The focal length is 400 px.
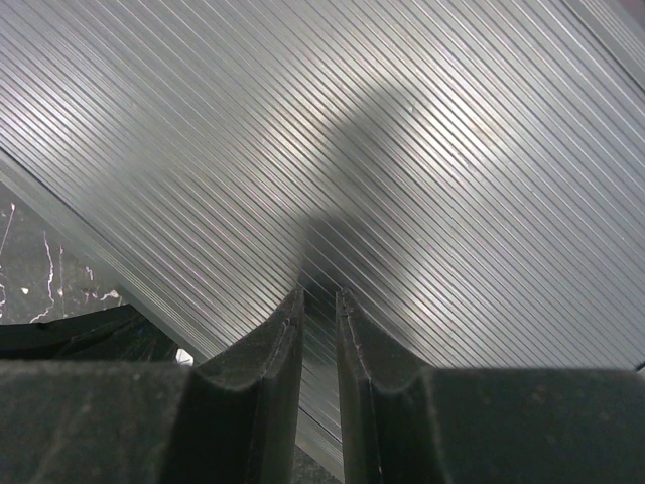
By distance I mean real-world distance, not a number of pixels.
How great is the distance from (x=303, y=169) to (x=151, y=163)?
5.6 cm

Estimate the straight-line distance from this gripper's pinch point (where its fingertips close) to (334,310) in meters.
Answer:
0.008

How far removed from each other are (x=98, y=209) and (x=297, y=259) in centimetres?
7.9

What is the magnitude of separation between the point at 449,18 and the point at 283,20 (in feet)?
0.174

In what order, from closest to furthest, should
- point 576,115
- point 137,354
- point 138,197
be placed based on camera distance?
point 576,115, point 138,197, point 137,354

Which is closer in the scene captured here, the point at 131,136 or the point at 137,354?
the point at 131,136

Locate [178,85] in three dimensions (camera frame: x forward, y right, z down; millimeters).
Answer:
(136, -50, -56)

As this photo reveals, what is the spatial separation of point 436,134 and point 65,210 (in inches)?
5.56

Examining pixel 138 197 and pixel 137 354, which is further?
pixel 137 354

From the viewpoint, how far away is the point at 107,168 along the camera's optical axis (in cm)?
14.7

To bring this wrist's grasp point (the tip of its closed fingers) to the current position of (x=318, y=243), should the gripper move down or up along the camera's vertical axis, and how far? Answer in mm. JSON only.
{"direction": "up", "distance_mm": 21}

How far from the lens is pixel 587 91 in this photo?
0.125 meters

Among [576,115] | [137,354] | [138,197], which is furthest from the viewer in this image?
[137,354]

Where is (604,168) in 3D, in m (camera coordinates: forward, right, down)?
(0.130, 0.094, -0.026)

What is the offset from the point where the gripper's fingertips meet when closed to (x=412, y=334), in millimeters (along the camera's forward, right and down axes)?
(2, 36, 14)

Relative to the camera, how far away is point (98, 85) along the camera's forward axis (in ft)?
0.455

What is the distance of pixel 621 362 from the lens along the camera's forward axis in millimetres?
147

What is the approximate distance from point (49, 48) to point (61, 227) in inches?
2.52

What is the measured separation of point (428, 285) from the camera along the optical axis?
5.76 inches

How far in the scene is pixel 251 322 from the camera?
15.7 centimetres

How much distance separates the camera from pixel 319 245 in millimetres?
146

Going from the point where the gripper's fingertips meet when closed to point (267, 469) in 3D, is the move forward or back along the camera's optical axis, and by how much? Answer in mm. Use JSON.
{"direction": "back", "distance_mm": 83}

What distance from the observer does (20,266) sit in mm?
272

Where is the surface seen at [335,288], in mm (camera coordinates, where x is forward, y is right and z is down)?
(150, 5, 16)

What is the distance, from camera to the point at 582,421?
0.031 meters

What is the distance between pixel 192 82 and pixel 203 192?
38mm
